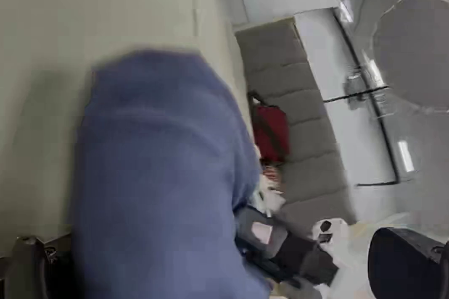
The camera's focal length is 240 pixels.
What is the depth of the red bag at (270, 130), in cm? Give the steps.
True span ≈ 24.9 cm
Edges: (267, 103), (275, 162)
Span in pixels = √((275 - 267)² + (162 - 103)²) = 60 px
Depth = focal length · true span / span in pixels = 240 · 24.9 / 60 = 99.6 cm
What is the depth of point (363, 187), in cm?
537.1
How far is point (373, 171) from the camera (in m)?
5.382
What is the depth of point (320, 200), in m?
0.910
